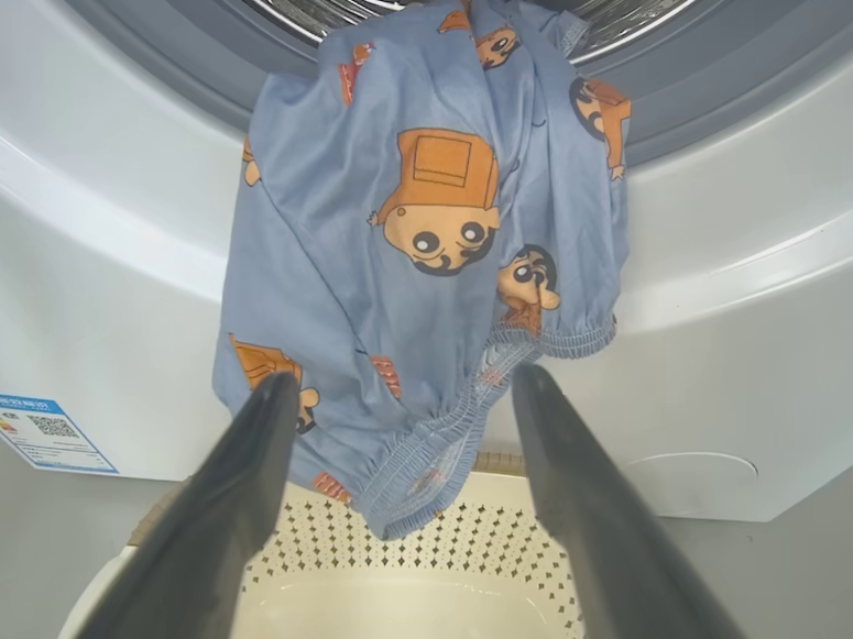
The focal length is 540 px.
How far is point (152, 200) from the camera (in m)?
0.229
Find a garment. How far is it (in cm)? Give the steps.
Position in the image: (434, 195)
Endpoints: (232, 236), (617, 288)
Size in the image = sqrt((617 - 232)^2 + (288 - 236)^2) = 388 px
Real size ≈ 13.8 cm
Depth = focal length * real size / size in the image = 540 * 13.8 / 388 = 19.2 cm
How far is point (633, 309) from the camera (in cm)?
24.5
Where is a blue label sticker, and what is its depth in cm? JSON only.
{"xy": [32, 422], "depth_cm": 33.6}
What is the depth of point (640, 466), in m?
0.356
